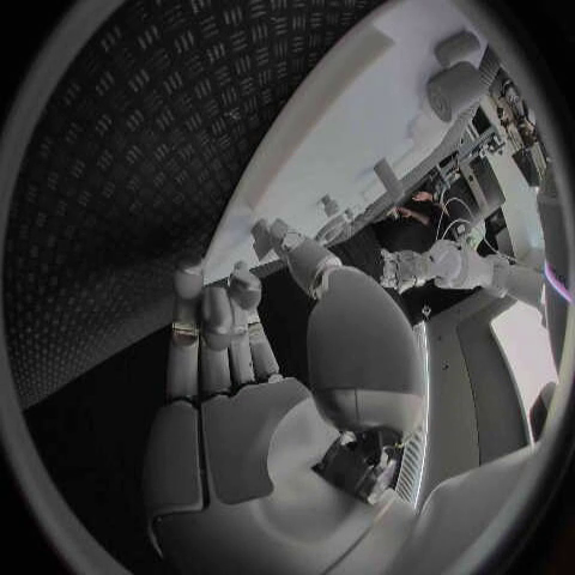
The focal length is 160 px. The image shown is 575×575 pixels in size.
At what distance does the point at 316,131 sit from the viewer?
0.061 metres

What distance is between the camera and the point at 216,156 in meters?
0.066

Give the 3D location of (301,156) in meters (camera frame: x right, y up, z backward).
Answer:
(0.010, 0.054, -0.073)

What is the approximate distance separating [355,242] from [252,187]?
1804 mm

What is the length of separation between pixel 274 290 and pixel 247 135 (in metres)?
0.679

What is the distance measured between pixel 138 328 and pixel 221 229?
15.3 centimetres

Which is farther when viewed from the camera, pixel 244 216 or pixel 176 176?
pixel 244 216

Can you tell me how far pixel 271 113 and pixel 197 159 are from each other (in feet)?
0.132

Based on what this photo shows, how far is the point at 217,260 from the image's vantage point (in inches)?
6.02

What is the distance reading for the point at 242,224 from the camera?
125mm

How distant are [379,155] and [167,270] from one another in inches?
7.97

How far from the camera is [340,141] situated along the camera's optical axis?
0.076 meters

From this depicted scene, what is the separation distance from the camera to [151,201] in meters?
0.060

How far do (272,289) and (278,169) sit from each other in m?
0.667

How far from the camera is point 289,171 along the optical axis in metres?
0.079

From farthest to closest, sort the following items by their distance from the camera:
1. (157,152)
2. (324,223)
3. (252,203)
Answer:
(324,223)
(252,203)
(157,152)

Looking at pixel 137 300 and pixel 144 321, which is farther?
pixel 144 321

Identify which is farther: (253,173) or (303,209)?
(303,209)

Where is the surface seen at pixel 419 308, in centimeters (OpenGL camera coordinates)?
(282.6, -35.9, -261.3)

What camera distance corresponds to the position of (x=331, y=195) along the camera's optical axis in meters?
0.150

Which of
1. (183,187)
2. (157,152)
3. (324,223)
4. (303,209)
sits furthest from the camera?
(324,223)

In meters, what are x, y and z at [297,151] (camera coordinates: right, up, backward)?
(0.007, 0.053, -0.068)

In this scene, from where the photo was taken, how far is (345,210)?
27.6cm
